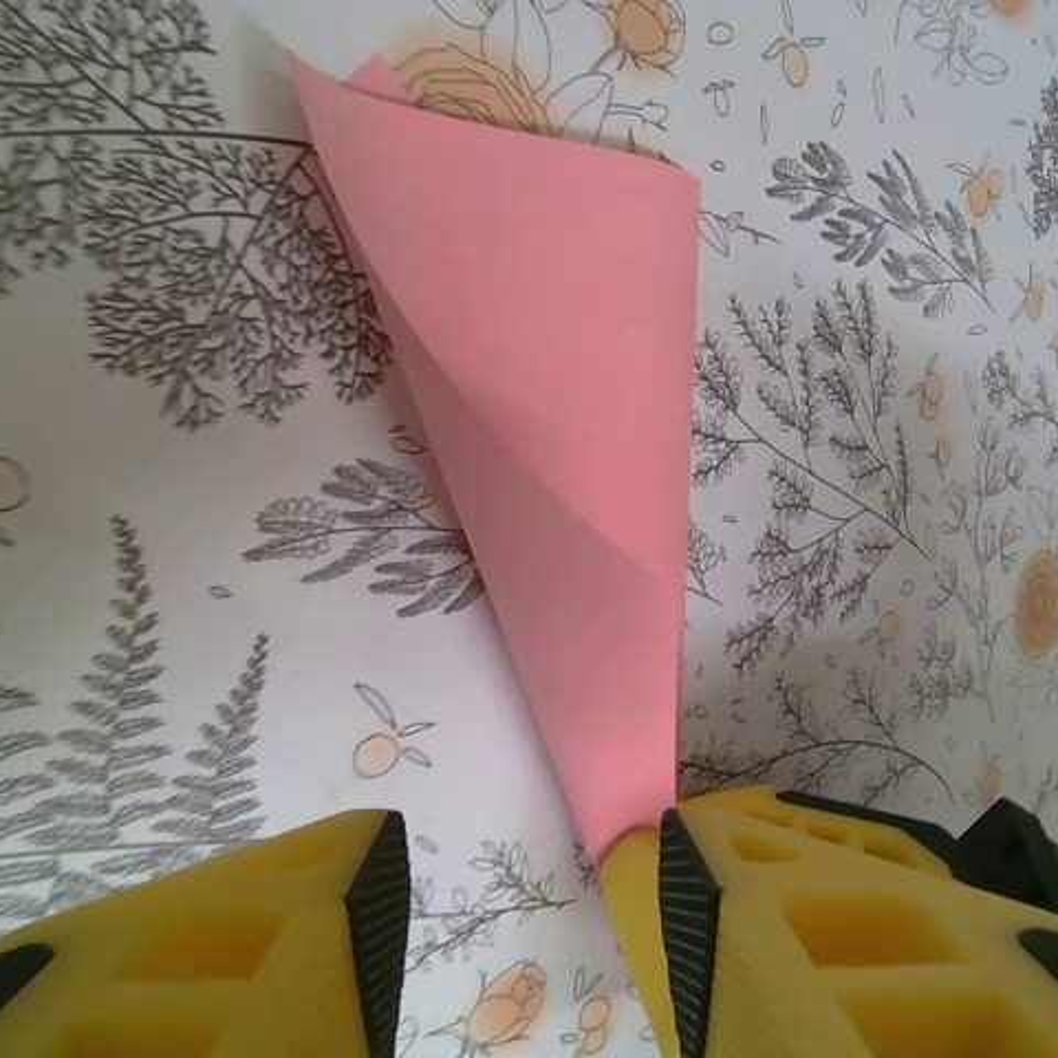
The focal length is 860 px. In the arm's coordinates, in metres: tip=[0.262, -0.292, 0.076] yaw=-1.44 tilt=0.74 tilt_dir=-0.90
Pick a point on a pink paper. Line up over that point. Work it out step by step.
Pink paper: at (534, 263)
Going straight down, the gripper lands at: (305, 714)
Error right in the picture ≈ 0.041 m
Error up in the picture ≈ 0.075 m
Picture right, in the arm's axes = (cos(yaw), sin(yaw)) = (cos(-1.44), sin(-1.44)) = (0.130, -0.991)
Picture up, in the arm's axes = (-sin(yaw), cos(yaw)) = (0.991, 0.130)
Move = error right × picture right + error up × picture up = 0.041 × (0.130, -0.991) + 0.075 × (0.991, 0.130) = (0.080, -0.031) m
Goal = tip + move = (0.262, -0.292) + (0.080, -0.031) = (0.342, -0.323) m
Distance to move = √(0.080² + (-0.031)²) = 0.086 m
Lined up to begin with (within 0.02 m)? 0.086 ≥ 0.02, so no
